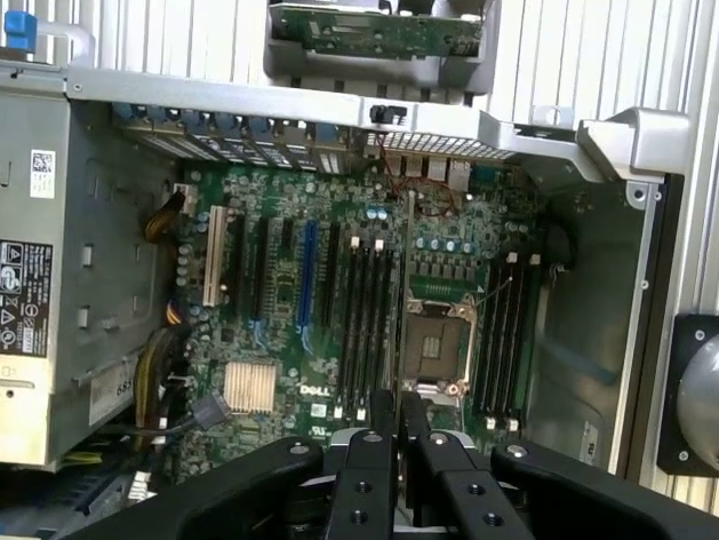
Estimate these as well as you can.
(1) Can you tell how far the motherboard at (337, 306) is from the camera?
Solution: 400 mm
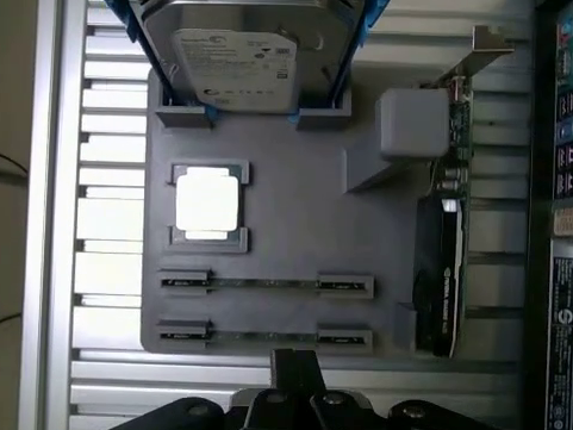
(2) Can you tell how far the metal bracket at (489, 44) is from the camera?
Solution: 225 mm
